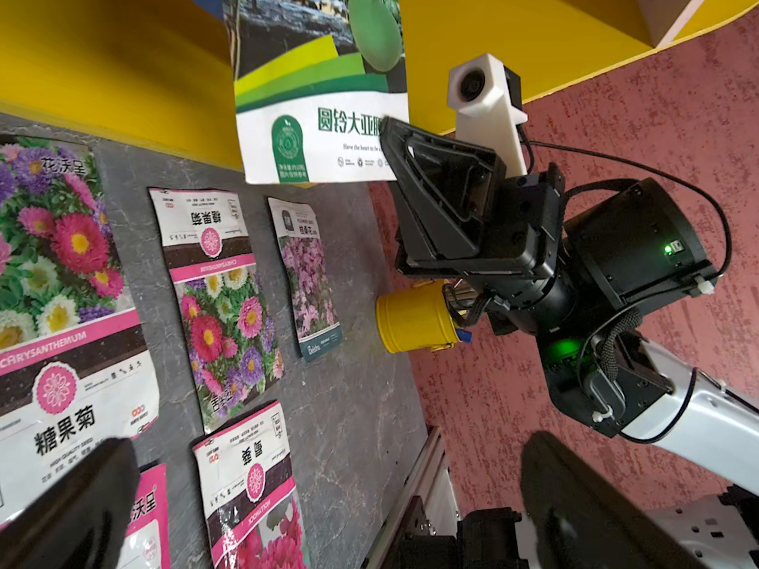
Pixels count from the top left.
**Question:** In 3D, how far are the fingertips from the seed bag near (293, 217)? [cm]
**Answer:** Around 38.6 cm, I'd say.

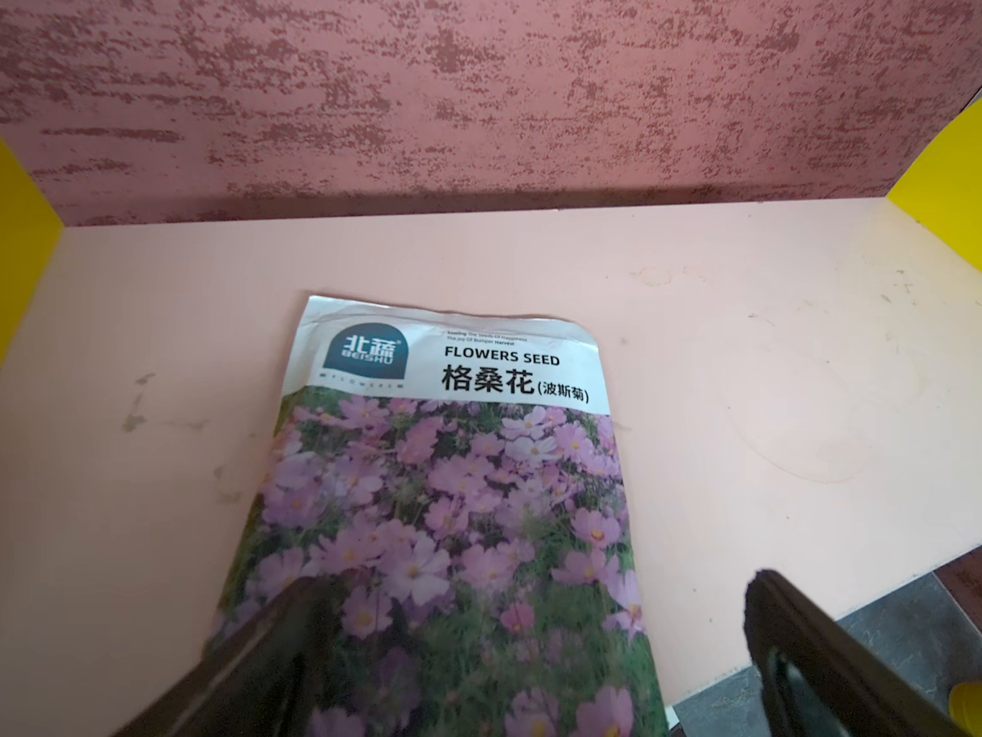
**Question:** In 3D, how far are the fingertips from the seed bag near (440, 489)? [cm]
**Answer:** Around 4.3 cm, I'd say.

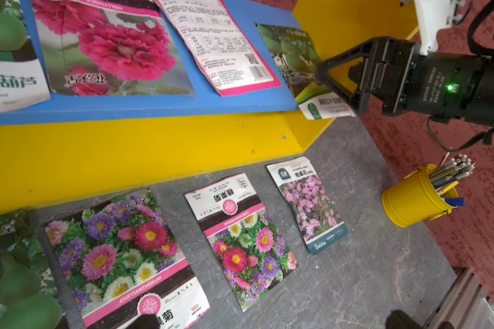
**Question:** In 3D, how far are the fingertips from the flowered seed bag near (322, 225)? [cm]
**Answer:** Around 34.9 cm, I'd say.

